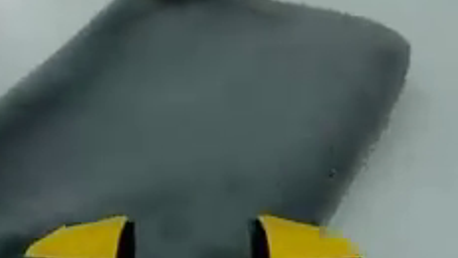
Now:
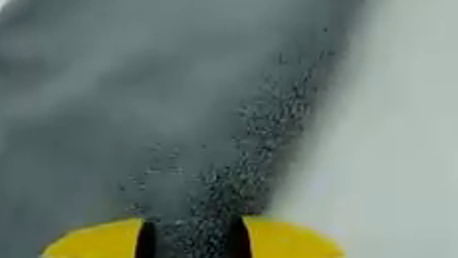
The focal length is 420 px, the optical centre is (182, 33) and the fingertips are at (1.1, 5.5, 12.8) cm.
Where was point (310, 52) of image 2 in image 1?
[311, 201]
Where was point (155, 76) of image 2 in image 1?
[155, 208]
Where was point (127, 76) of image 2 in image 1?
[128, 201]
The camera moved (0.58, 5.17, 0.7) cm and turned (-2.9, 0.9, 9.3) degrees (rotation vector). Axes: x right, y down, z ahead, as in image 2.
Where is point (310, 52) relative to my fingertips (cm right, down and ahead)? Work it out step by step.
Same point in image 1: (311, 201)
Lens distortion: too large to triangulate
Estimated depth: about 14.8 cm
Right of the camera: about 4.7 cm
Down from the camera: about 0.7 cm
From the fingertips = (right, down, depth) - fingertips = (4.7, 0.7, 14.8) - (1.1, 5.5, 12.8) = (3.6, -4.8, 2.0) cm
Would the fingertips close on that exact spot? no
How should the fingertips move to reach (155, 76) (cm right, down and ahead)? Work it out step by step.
Same point in image 1: (155, 208)
Lens distortion: too large to triangulate
Estimated depth: about 15.7 cm
Right of the camera = (x - centre x) * depth / focal length = (155 - 182) * 15.7 / 420 = -1.0 cm
Down from the camera = (y - centre y) * depth / focal length = (76 - 33) * 15.7 / 420 = 1.6 cm
From the fingertips = (right, down, depth) - fingertips = (-1.0, 1.6, 15.7) - (1.1, 5.5, 12.8) = (-2.1, -3.9, 2.9) cm
Would the fingertips close on that exact spot? no
